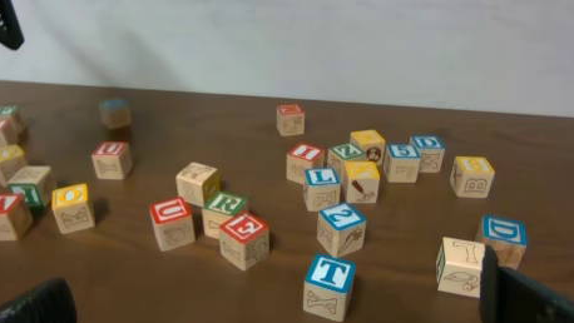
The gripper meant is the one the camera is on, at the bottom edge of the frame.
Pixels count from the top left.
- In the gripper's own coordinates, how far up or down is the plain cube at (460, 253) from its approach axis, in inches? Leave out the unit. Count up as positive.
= -4.5
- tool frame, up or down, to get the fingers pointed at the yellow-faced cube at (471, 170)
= down
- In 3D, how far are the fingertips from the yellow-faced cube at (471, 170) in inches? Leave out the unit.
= 14.2
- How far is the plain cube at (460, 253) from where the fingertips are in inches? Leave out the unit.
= 9.8
